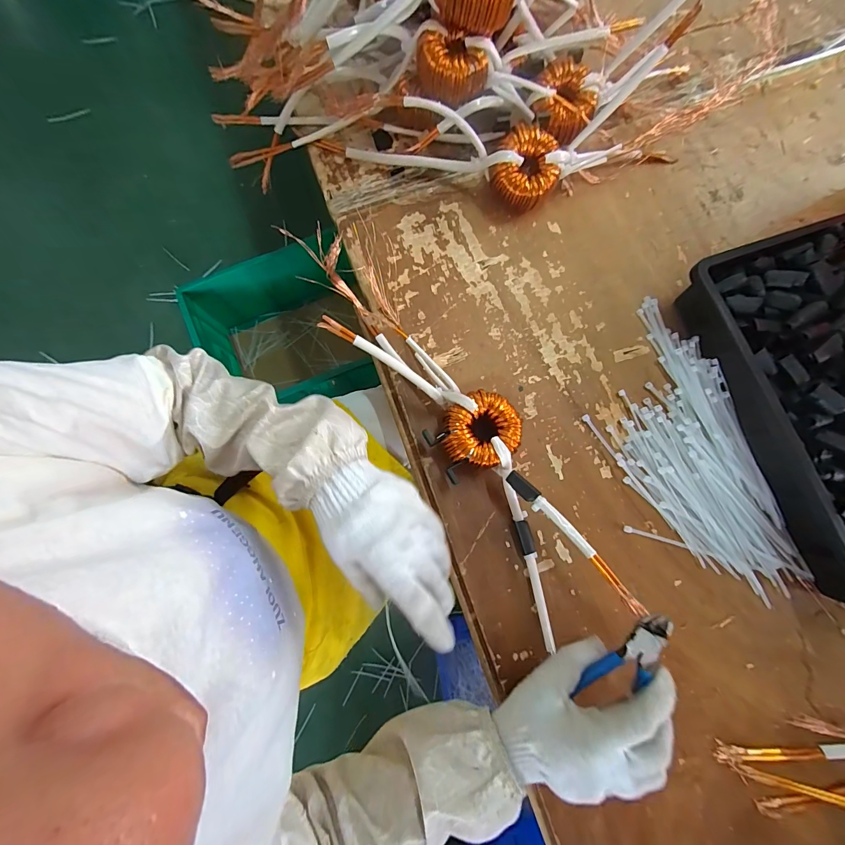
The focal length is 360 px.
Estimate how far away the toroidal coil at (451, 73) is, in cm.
39.0
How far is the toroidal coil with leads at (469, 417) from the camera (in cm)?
34.4
